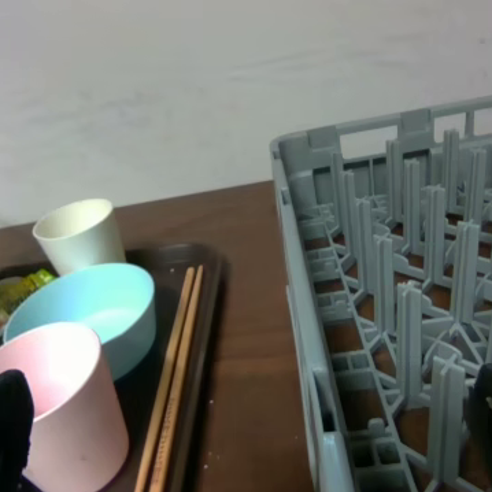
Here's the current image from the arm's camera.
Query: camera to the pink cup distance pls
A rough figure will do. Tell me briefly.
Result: 23 centimetres, roughly.
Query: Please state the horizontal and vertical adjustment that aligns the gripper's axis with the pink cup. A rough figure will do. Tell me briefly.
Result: Shift 9 centimetres left and 12 centimetres down.
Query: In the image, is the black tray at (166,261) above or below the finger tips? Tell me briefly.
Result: The black tray at (166,261) appears above the finger tips in the image.
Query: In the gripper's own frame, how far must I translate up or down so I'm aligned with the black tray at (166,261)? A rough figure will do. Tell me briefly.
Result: Shift 14 centimetres down.
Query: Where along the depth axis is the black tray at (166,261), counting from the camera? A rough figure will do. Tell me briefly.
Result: 48 centimetres.
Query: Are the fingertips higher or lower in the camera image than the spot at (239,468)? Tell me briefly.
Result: In the camera image, the fingertips appear higher than the spot at (239,468).
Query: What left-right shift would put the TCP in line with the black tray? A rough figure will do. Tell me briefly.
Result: Roughly 8 centimetres left for the black tray.
